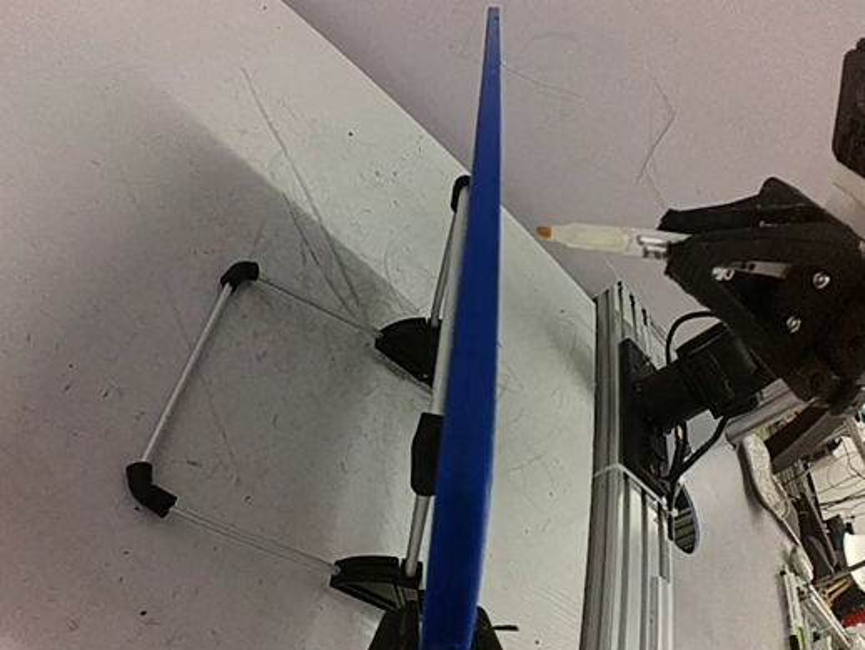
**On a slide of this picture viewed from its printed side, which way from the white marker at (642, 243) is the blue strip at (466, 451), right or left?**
left

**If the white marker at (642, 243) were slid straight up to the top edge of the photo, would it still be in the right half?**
yes

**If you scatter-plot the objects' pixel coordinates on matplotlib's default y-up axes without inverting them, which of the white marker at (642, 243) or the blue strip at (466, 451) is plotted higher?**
the blue strip

